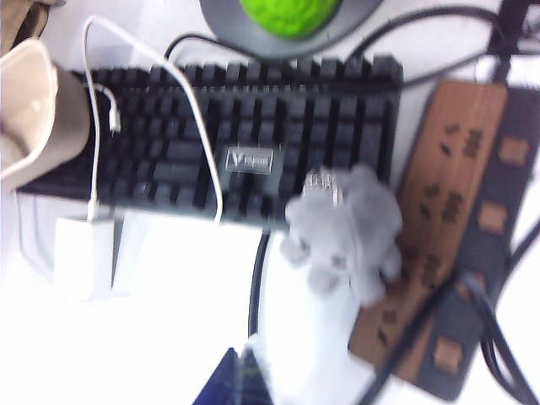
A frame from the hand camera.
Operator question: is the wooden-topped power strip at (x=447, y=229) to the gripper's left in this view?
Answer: No
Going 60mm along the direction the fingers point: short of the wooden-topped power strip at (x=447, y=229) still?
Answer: Yes
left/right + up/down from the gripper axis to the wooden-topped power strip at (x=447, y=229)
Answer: Right 113mm / down 58mm
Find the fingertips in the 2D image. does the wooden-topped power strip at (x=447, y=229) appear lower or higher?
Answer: Higher
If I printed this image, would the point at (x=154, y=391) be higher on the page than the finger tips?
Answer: No
